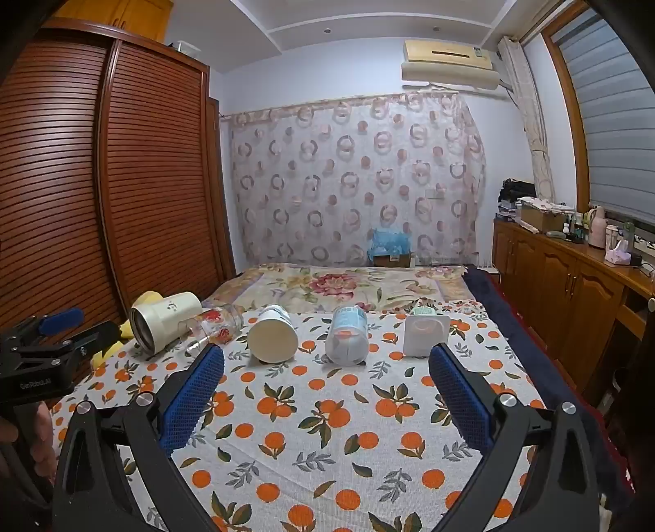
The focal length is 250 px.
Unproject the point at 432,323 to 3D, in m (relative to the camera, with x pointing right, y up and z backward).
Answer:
(0.144, -0.064, -0.315)

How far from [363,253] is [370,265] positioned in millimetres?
136

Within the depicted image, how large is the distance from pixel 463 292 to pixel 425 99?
1707 mm

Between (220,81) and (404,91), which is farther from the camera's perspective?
(220,81)

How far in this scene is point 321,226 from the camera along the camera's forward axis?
2.241 meters

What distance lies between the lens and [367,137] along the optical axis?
1909mm

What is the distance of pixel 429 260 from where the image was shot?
6.883 ft

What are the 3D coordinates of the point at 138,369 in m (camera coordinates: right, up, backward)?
(-0.314, -0.157, -0.314)

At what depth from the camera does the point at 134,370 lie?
310 millimetres

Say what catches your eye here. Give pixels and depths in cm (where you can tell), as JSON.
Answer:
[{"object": "orange-print bedsheet", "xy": [328, 430], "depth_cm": 22.8}, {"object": "green band", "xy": [424, 334]}]

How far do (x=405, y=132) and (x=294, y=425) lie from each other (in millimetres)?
2215

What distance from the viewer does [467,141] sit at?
1693 millimetres

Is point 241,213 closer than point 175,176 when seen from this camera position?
No

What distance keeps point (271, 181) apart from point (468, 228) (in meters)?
1.825

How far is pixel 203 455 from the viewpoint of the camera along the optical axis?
0.618ft

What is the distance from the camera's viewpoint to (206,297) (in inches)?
51.50

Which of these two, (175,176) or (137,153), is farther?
(175,176)

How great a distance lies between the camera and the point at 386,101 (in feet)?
5.750
